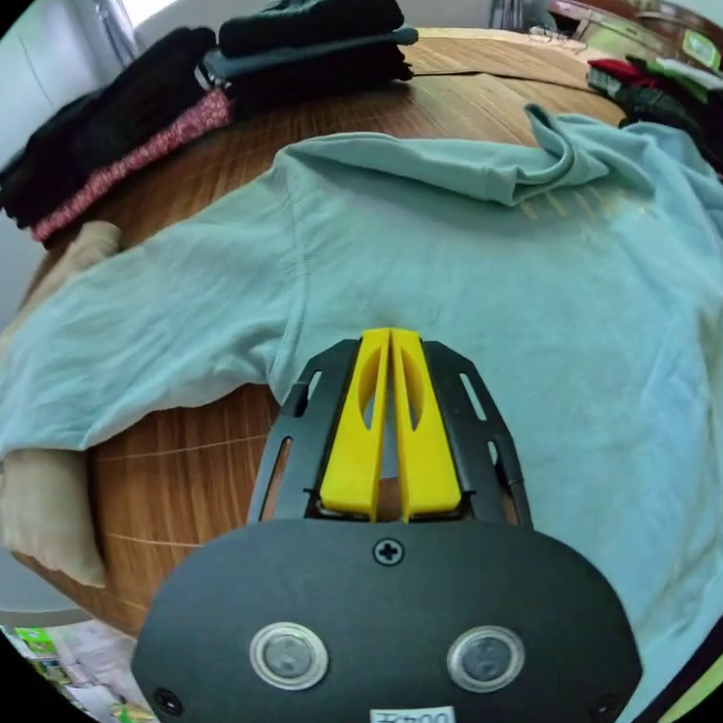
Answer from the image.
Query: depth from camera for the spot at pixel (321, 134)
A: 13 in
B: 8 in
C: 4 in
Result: A: 13 in
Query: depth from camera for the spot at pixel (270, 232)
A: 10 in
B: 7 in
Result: A: 10 in
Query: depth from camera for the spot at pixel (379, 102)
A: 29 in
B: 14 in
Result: B: 14 in
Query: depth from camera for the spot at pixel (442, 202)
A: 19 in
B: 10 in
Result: B: 10 in
